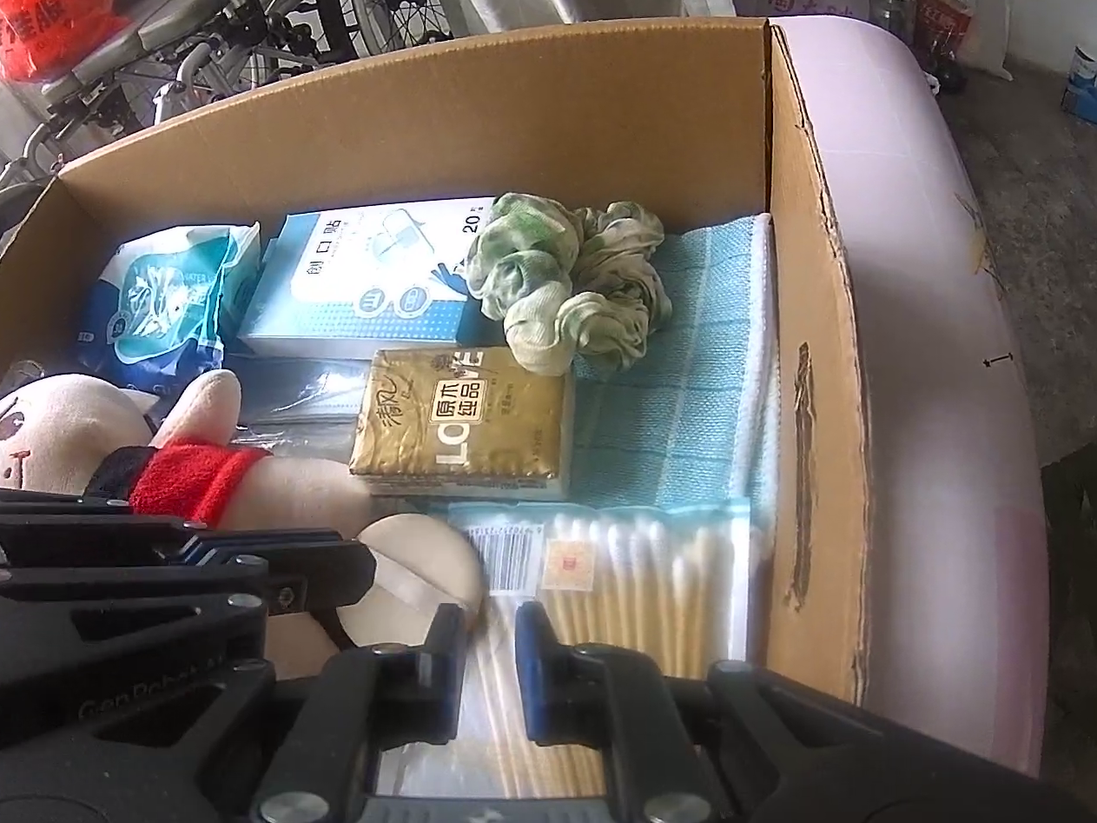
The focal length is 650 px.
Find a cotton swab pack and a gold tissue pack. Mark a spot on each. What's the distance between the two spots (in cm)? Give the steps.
Cotton swab pack: at (648, 580), depth ≈ 19.4 cm
Gold tissue pack: at (450, 420), depth ≈ 20.3 cm
Offset across the image ≈ 7.8 cm
Depth offset = 20.3 - 19.4 = 0.9 cm
Total distance = sqrt(offset across the image^2 + depth offset^2) = sqrt(7.8^2 + 0.9^2) = 7.9 cm
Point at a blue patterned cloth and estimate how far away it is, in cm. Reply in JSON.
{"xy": [667, 432], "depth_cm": 20.9}
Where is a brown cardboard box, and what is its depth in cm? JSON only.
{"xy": [682, 117], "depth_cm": 19.4}
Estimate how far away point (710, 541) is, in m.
0.192
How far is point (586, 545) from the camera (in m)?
0.202
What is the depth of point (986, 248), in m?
0.229
